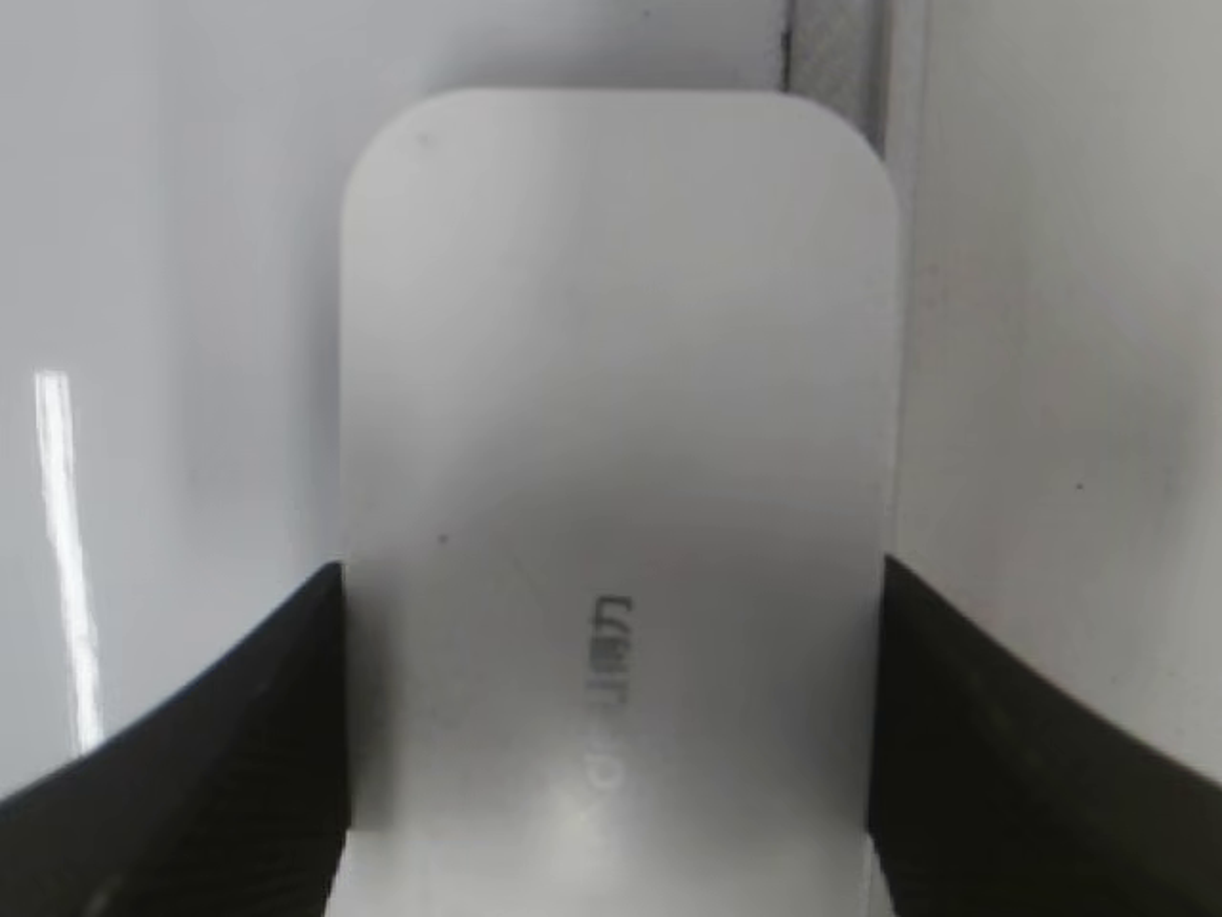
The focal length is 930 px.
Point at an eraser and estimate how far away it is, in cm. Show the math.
Position in the image: (615, 495)
Opposite edges: (346, 501), (882, 510)
Size in pixels = √((882 − 346)² + (510 − 501)²) = 536 px
Actual size ≈ 6.0 cm
Distance from the camera = focal length × actual size / size in pixels = 930 × 6.0 / 536 = 10.4 cm
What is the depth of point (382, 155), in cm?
10.2
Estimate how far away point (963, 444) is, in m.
0.15
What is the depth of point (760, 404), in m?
0.10
